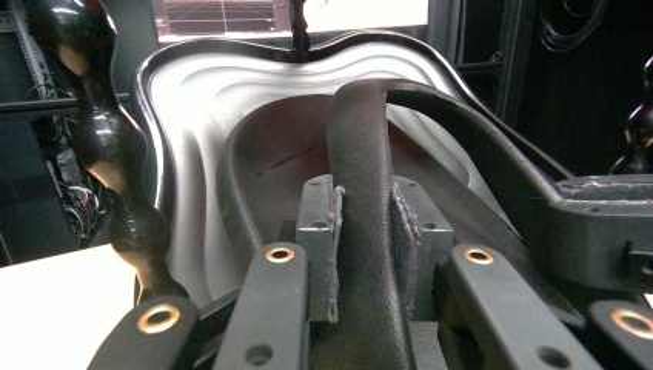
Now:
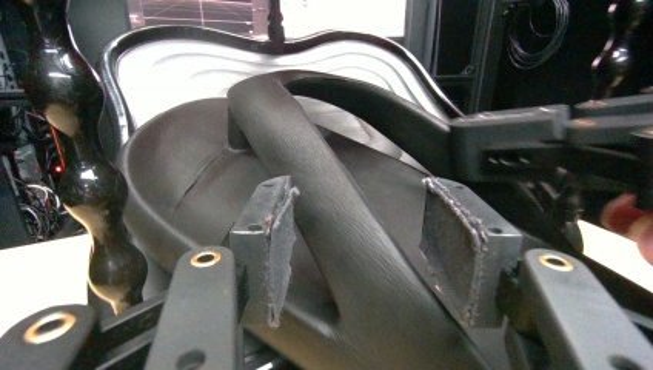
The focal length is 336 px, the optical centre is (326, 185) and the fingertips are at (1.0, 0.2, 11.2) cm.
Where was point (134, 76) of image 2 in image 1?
[166, 93]
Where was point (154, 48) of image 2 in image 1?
[184, 64]
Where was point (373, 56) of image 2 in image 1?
[400, 58]
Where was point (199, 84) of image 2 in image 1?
[227, 97]
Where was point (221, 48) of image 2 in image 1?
[247, 60]
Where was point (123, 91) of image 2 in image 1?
[155, 110]
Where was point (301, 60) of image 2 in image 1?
[326, 67]
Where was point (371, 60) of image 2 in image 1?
[398, 63]
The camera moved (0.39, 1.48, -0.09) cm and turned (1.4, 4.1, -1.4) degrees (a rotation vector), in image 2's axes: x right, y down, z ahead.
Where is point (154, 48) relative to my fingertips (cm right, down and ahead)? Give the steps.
Same point in image 1: (184, 64)
Lens distortion: small
With the camera's turn undone = (184, 64) rotated by (-1.4, -4.1, 1.4) degrees = (159, 66)
Parallax in y = 66 − 48 = 18 px
Pixels from centre = 66 − 185 = -119 px
Depth = (focal length × move down − pixels from centre × move ahead) ÷ parallax = (336 × 1.48 − (-119) × (-0.09)) ÷ 18 = (497.28 − 10.71) ÷ 18 = 486.57 ÷ 18 = 27.0 cm
Right of the camera ≈ -14.0 cm
Down from the camera ≈ -11.1 cm
Offset = (right, down, depth) − fingertips = (-14.0, -11.1, 27.0) − (1.0, 0.2, 11.2) = (-15.0, -11.3, 15.8) cm
Between the fingers? no
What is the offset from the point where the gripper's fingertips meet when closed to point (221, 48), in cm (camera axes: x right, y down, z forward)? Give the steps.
Same point in image 1: (247, 60)
Lens distortion: small
With the camera's turn undone = (247, 60) rotated by (-1.4, -4.1, 1.4) degrees = (225, 65)
Parallax in y = 65 − 48 = 17 px
Pixels from centre = 65 − 185 = -120 px
Depth = (focal length × move down − pixels from centre × move ahead) ÷ parallax = (336 × 1.48 − (-120) × (-0.09)) ÷ 17 = (497.28 − 10.8) ÷ 17 = 486.48 ÷ 17 = 28.6 cm
Right of the camera ≈ -9.1 cm
Down from the camera ≈ -11.7 cm
Offset = (right, down, depth) − fingertips = (-9.1, -11.7, 28.6) − (1.0, 0.2, 11.2) = (-10.1, -11.9, 17.4) cm
Between the fingers? no
